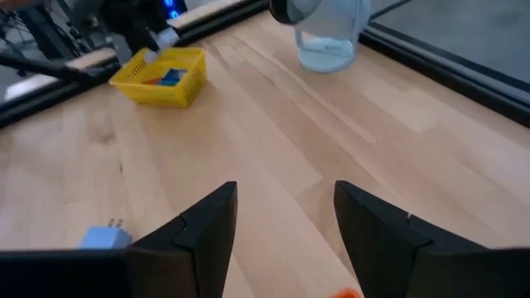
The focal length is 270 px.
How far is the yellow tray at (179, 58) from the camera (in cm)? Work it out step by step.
True size ≈ 16.8 cm
Edges: (111, 78), (205, 78)
Apparent size = 205 - 111 = 94 px
Distance = focal length · true size / apparent size = 270 · 16.8 / 94 = 48.3 cm
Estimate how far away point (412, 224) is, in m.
0.07
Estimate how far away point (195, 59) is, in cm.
51.7
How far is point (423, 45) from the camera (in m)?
1.84
